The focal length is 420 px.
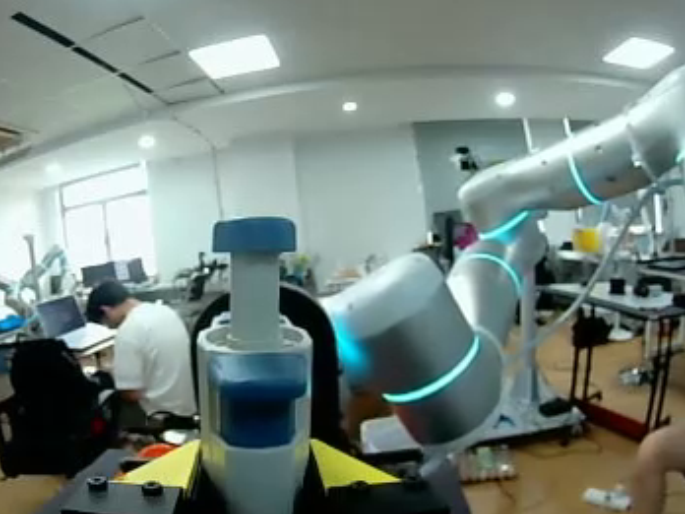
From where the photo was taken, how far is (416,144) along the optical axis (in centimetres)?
534.3

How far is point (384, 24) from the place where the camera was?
2.73 m

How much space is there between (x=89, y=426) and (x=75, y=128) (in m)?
3.59

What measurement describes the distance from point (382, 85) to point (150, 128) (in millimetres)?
2408

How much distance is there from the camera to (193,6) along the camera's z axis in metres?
2.07

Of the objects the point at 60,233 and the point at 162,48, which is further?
the point at 60,233

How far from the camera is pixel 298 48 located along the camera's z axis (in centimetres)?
297.2

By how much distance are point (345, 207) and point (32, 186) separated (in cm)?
451.6

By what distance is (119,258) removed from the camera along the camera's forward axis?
16.493ft

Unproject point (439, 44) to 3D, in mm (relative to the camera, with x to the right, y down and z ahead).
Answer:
(885, -1751, 3111)

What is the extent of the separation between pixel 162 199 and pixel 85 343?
12.046 feet

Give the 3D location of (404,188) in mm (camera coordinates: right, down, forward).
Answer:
(822, -888, 5359)

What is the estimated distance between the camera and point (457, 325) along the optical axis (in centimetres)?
35.2

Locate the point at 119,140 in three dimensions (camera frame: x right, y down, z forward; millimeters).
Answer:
(-2400, -1345, 4027)

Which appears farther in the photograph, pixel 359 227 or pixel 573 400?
pixel 359 227

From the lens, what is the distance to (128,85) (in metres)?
2.93

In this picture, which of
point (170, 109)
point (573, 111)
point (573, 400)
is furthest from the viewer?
point (573, 111)

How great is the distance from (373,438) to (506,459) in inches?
27.79

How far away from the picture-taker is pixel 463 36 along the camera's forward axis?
2.96 m

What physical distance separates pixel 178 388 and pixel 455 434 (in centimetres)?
165.2

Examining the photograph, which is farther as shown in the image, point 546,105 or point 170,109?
point 546,105

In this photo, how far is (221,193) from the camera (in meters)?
5.17

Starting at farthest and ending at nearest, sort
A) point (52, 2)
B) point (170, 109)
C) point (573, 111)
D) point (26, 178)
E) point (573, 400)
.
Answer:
1. point (573, 111)
2. point (26, 178)
3. point (170, 109)
4. point (573, 400)
5. point (52, 2)
